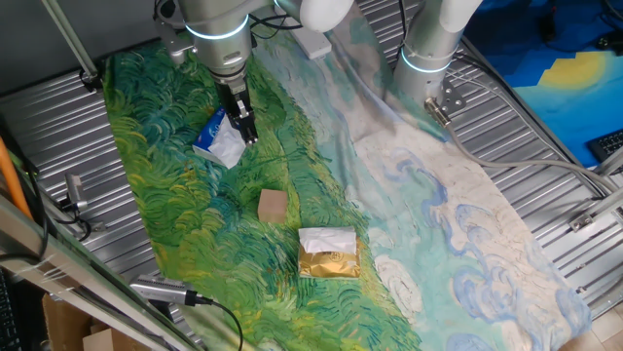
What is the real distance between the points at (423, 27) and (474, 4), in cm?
11.3
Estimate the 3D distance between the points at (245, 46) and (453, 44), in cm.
51.7
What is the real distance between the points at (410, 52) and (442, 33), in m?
0.104
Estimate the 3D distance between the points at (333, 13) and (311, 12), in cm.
3.9
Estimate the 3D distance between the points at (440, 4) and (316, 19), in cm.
39.1
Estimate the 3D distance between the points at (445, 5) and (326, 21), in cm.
36.8
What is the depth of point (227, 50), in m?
0.709
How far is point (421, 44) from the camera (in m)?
1.018
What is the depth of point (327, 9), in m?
0.624
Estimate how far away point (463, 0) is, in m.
0.884
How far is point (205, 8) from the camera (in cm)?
63.0
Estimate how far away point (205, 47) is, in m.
0.706
